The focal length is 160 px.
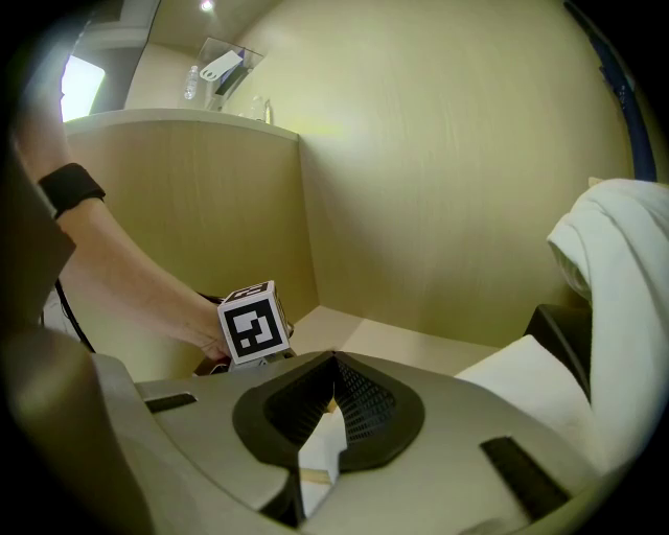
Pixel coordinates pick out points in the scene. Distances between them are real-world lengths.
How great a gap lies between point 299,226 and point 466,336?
0.519 metres

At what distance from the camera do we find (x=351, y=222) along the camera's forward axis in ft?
1.224

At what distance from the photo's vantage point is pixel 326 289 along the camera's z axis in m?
0.492

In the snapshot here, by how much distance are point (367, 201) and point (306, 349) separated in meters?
0.384

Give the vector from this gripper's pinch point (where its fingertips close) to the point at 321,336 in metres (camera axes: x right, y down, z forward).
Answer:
(-0.033, 0.130, 0.301)

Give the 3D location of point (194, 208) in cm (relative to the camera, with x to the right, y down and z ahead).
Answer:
(-25.5, -11.0, 21.8)

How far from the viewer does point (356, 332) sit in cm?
40.6

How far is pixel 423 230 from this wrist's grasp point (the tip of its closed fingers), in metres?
0.290

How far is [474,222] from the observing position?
229mm

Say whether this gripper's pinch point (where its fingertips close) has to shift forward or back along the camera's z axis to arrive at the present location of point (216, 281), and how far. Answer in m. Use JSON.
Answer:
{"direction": "forward", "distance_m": 0.169}

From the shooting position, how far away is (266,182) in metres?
0.329

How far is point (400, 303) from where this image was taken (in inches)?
14.53

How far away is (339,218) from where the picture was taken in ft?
1.275

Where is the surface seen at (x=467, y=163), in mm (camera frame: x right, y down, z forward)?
(235, -189, 201)

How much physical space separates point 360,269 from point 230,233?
1.020ft

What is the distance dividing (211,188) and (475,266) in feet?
1.733

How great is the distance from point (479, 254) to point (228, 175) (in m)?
0.516

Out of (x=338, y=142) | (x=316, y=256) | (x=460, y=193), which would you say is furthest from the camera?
(x=316, y=256)

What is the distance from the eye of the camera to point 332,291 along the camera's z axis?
479 millimetres

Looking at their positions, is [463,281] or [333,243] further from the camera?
[333,243]

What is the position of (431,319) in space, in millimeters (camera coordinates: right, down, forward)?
(227, 119, 336)

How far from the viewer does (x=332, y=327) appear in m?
0.437

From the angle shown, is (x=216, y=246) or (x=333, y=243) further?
(x=333, y=243)

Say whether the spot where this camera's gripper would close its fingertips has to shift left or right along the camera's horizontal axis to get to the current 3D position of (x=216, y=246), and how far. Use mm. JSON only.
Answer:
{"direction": "left", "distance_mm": 227}

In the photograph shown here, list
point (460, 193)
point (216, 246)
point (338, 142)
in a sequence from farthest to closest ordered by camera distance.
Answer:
point (338, 142)
point (216, 246)
point (460, 193)

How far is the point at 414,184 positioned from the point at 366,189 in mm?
104

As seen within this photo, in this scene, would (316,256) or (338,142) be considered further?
(316,256)
